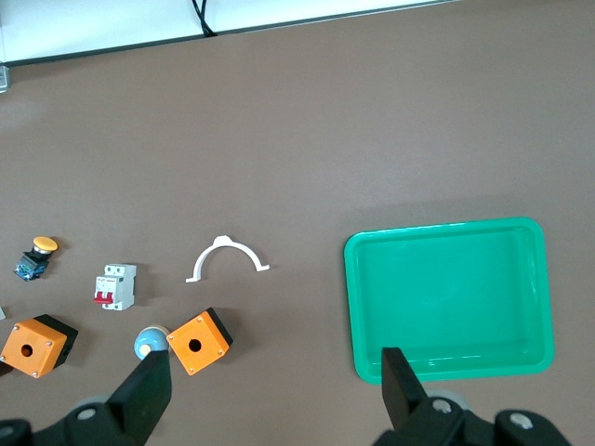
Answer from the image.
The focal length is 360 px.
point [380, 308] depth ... 63.9 cm.
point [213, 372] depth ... 66.1 cm.
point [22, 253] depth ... 68.2 cm.
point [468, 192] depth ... 62.7 cm.
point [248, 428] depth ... 65.8 cm.
